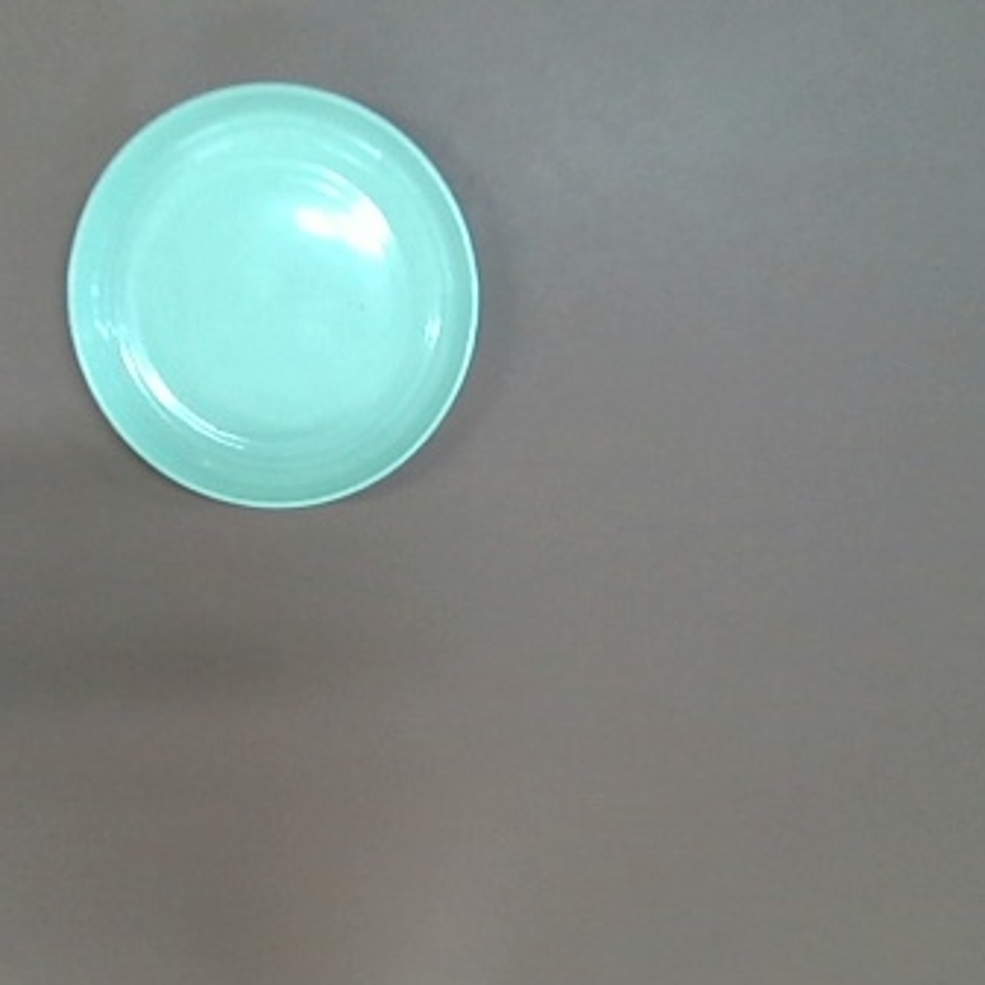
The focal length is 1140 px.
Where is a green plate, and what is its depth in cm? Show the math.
Location: (271, 282)
Edges: (272, 86), (272, 505)
Size in pixels = 505 - 86 = 419 px
True size ≈ 19.8 cm
Distance from the camera = focal length · true size / size in pixels = 1140 · 19.8 / 419 = 53.9 cm
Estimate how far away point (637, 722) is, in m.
0.64
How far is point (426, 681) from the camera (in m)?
0.63
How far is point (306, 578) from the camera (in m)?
0.61
